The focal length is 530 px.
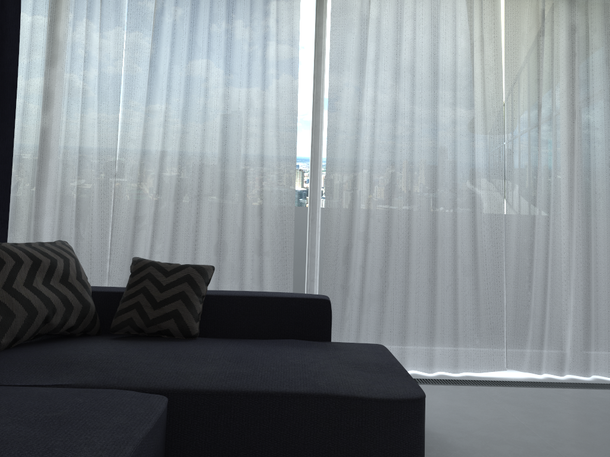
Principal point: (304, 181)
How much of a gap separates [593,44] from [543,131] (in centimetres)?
68

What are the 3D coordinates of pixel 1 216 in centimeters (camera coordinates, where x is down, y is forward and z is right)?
(21, 313, -181)

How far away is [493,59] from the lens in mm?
3332

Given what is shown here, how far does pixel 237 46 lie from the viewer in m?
3.36

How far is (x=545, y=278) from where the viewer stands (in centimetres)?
320

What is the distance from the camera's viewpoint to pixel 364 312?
10.4ft

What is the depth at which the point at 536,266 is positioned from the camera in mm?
3249

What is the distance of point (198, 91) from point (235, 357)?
185 cm

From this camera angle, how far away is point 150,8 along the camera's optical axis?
3.37 m

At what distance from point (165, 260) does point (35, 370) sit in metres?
1.42

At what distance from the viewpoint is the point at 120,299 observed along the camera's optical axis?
2532mm

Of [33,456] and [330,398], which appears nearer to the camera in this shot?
[33,456]

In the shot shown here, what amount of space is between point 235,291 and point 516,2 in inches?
99.2

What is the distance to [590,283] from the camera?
3.20 meters

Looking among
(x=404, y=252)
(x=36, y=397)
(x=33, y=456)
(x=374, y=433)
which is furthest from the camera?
(x=404, y=252)

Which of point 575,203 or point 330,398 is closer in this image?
point 330,398

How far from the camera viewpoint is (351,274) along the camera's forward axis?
3169 mm

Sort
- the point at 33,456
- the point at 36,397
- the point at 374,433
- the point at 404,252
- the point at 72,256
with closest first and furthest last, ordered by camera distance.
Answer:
1. the point at 33,456
2. the point at 36,397
3. the point at 374,433
4. the point at 72,256
5. the point at 404,252

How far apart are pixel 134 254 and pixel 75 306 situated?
85 centimetres

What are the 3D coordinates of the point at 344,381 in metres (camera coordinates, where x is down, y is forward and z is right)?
(0.70, 1.83, 0.14)

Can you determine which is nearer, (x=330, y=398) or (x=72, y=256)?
(x=330, y=398)

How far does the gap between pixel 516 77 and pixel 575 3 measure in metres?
0.61

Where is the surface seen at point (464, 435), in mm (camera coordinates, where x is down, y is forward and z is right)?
(1056, 2183, 664)
